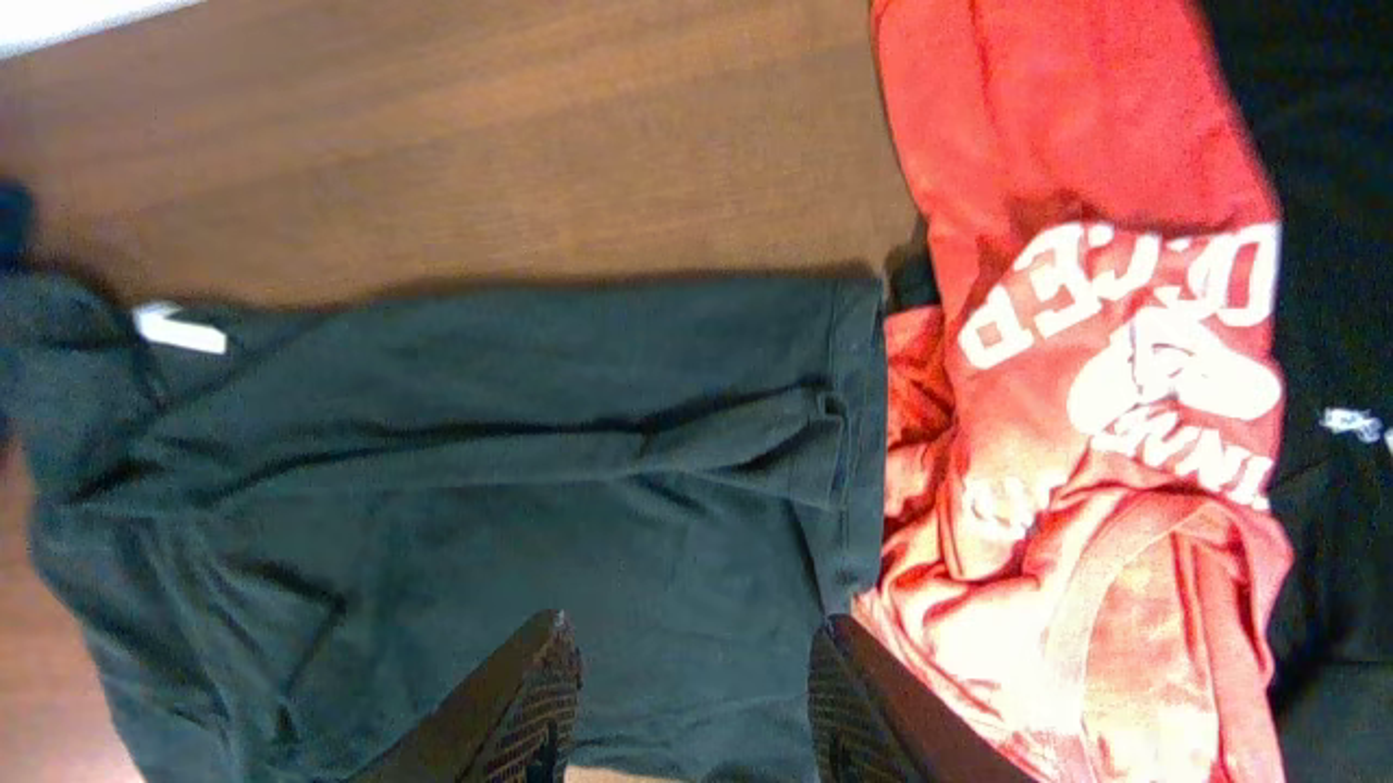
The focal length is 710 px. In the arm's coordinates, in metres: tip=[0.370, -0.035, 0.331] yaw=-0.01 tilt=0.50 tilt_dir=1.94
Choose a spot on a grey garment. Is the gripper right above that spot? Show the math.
Grey garment: at (451, 464)
Where the gripper would land: (800, 468)
Error right in the image: about -0.229 m
Error up in the image: about -0.004 m
Image right, in the arm's axes = (cos(yaw), sin(yaw)) = (cos(-0.01), sin(-0.01)) = (1.000, -0.010)
Image up, in the arm's axes = (-sin(yaw), cos(yaw)) = (0.010, 1.000)
Move = error right * image right + error up * image up = -0.229 * (1.000, -0.010) + (-0.004) * (0.010, 1.000) = (-0.229, -0.002) m
Goal = tip + move = (0.370, -0.035) + (-0.229, -0.002) = (0.141, -0.037) m
Length of the move = sqrt((-0.229)^2 + (-0.002)^2) = 0.229 m
Lined up (within 0.02 m)? 0.229 >= 0.02, so no
